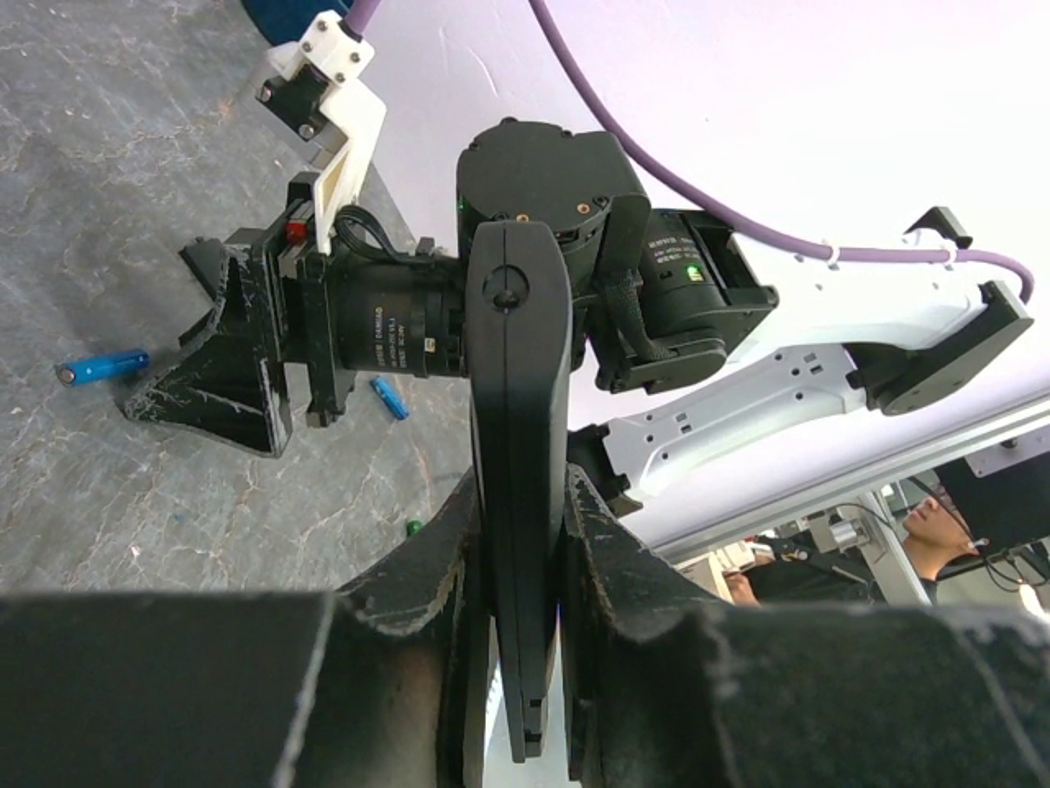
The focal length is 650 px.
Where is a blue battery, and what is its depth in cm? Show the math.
Position in the image: (100, 368)
Edge pixels: (57, 377), (148, 357)
Size in the image = sqrt((148 - 57)^2 + (377 - 357)^2) = 93 px
True size: about 4.1 cm
Depth = focal length * true size / size in the image = 650 * 4.1 / 93 = 28.7 cm
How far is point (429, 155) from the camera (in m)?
0.784
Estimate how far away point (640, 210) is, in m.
0.239
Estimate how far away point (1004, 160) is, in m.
0.716
